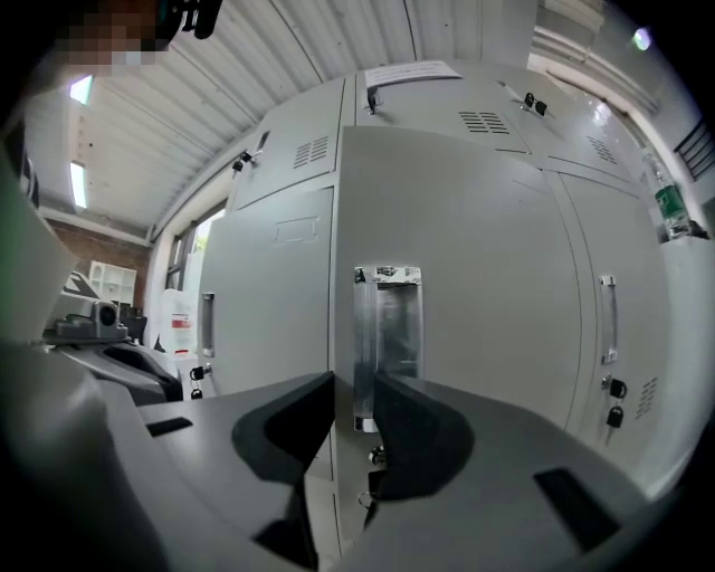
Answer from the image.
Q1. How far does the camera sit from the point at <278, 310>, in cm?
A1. The point at <278, 310> sits about 20.3 centimetres away.

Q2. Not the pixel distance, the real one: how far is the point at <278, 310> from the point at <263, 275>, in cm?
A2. 5.6 centimetres or so.

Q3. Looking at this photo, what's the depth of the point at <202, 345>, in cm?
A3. 22.2 centimetres or so.

